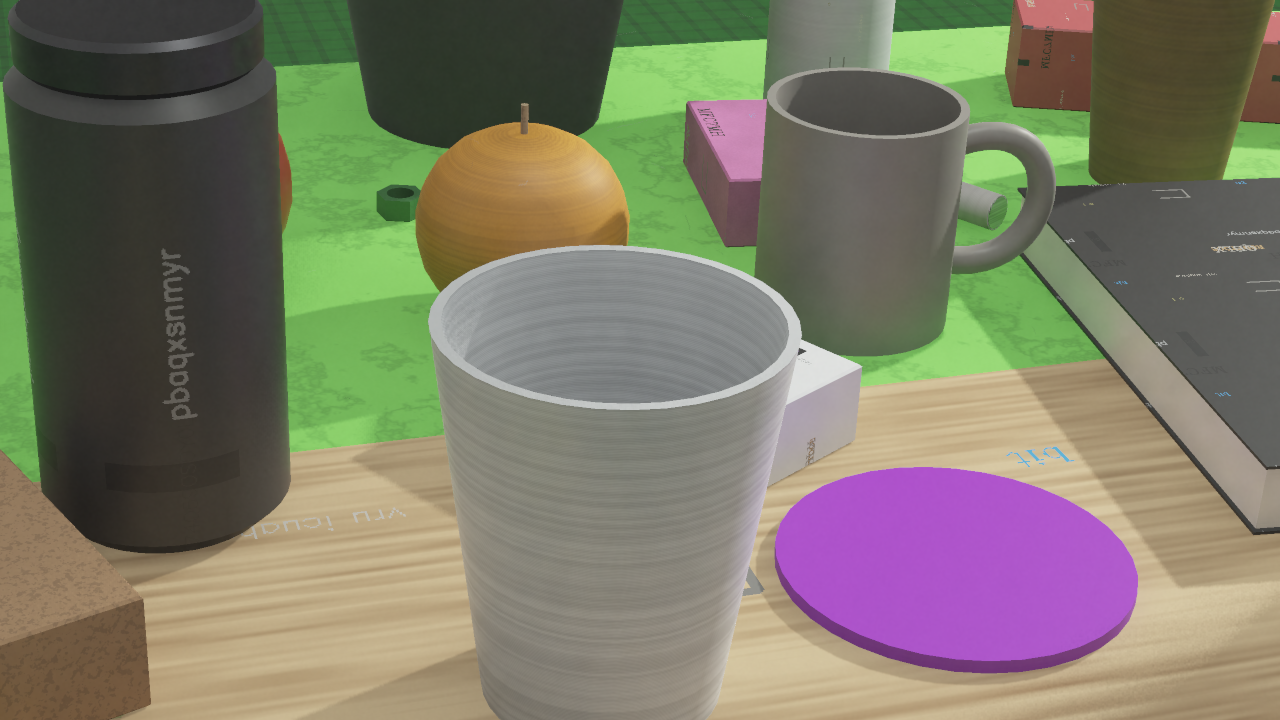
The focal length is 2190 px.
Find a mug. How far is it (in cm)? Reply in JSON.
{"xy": [879, 204], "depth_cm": 72.2}
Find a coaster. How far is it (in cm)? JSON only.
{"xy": [956, 570], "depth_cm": 62.0}
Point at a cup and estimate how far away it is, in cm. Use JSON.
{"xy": [608, 490], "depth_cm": 49.8}
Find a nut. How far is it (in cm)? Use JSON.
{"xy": [398, 202], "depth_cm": 82.9}
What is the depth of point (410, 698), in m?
0.56
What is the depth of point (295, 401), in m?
0.70
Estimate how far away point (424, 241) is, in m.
0.73
